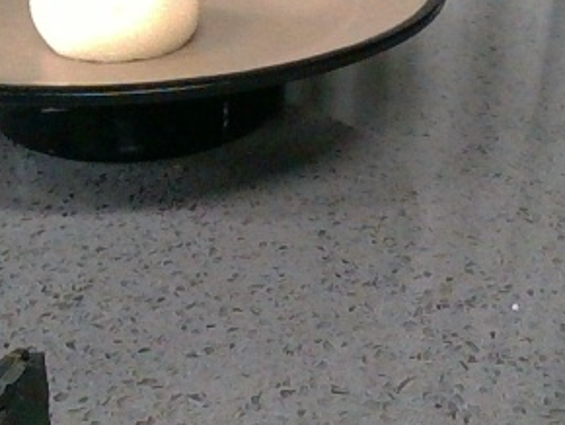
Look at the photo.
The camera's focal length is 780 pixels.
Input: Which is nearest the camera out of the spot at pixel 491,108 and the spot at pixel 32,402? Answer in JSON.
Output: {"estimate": "spot at pixel 32,402"}
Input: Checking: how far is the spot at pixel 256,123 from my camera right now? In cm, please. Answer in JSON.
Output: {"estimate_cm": 27.5}
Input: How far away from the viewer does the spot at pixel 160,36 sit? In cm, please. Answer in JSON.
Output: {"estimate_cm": 26.1}
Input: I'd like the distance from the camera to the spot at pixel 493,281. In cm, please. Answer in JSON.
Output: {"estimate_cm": 19.7}
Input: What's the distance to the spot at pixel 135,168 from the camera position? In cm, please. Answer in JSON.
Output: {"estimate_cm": 24.8}
